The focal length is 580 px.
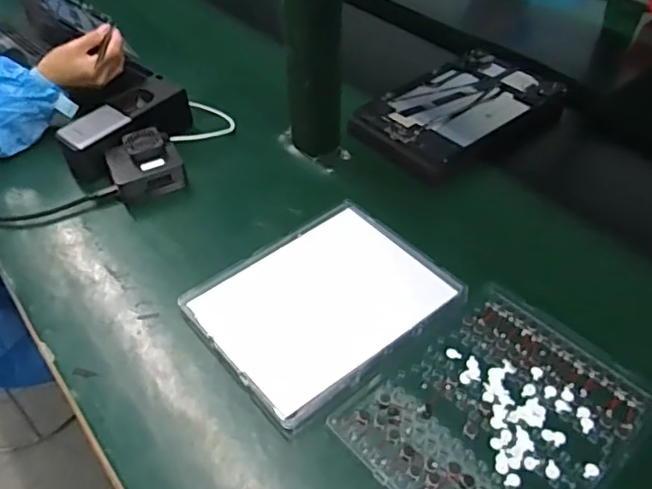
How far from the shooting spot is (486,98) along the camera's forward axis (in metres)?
0.754

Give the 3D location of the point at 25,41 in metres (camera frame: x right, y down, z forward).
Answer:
(-0.527, -0.355, 0.997)

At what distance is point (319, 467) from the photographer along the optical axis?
0.445 m

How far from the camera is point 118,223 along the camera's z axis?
2.051 ft

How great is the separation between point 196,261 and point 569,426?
36.7cm

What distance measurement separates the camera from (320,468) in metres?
0.445

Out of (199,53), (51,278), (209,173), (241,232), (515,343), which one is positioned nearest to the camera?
(515,343)

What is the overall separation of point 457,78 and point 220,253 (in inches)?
16.40

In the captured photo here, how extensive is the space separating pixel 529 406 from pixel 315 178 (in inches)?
13.11

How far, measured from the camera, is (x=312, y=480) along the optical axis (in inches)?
17.46

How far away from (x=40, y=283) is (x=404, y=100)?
483 mm

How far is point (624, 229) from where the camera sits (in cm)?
123.8

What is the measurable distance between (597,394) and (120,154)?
1.734 ft

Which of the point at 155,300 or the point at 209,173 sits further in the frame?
the point at 209,173

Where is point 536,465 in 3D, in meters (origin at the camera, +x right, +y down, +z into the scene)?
(0.153, 0.162, 0.434)

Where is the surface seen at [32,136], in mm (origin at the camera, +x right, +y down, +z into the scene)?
(-368, -135, 713)

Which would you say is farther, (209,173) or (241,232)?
(209,173)

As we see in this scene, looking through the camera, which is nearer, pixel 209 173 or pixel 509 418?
pixel 509 418

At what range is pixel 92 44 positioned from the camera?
700mm

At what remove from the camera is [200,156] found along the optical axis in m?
0.702

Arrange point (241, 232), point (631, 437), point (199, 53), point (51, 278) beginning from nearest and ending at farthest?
point (631, 437) → point (51, 278) → point (241, 232) → point (199, 53)

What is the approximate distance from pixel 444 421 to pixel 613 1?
0.926m

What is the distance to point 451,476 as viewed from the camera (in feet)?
1.397
